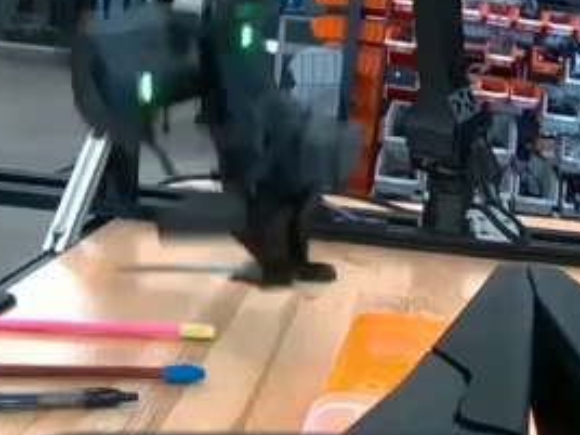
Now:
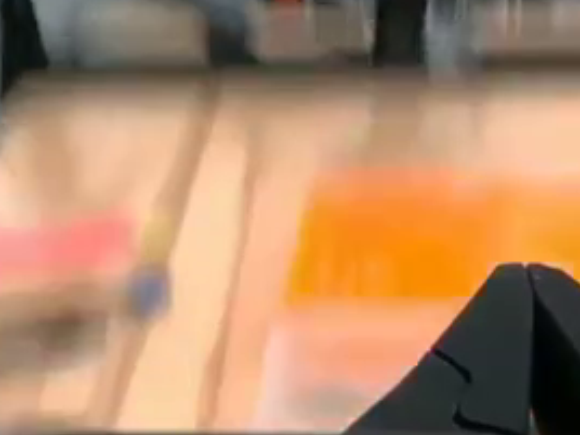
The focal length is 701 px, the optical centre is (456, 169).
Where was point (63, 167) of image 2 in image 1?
[132, 274]
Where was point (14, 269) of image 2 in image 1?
[70, 341]
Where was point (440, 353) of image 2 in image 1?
on the gripper
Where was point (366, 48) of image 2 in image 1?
[417, 220]
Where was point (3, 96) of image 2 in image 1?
[93, 217]
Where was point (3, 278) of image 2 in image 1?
[59, 345]
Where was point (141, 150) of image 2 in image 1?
[202, 270]
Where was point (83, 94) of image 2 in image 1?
[161, 225]
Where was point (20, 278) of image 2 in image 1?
[74, 347]
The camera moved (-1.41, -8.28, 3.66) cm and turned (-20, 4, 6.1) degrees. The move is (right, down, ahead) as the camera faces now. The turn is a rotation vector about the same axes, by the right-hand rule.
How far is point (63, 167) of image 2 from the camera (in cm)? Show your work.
Same point in image 1: (132, 274)
Lens distortion: small
Without the rotation = (132, 274) rotated by (20, -4, -6.1) degrees = (70, 65)
Disparity in y = 65 - 167 = -102 px
Pixels from centre = 65 - 169 = -104 px
Depth = (focal length × move down - pixels from centre × move ahead) / disparity = (701 × (-8.28) - (-104) × 3.66) / (-102) = (-5804.28 - (-380.64)) / (-102) = -5423.64 / (-102) = 53.2 cm
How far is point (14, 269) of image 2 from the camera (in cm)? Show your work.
Same point in image 1: (70, 341)
Lens distortion: small
Without the rotation = (70, 341) rotated by (20, -4, -6.1) degrees = (26, 138)
Disparity in y = 138 - 269 = -131 px
Pixels from centre = 138 - 169 = -31 px
Depth = (focal length × move down - pixels from centre × move ahead) / disparity = (701 × (-8.28) - (-31) × 3.66) / (-131) = (-5804.28 - (-113.46)) / (-131) = -5690.82 / (-131) = 43.4 cm
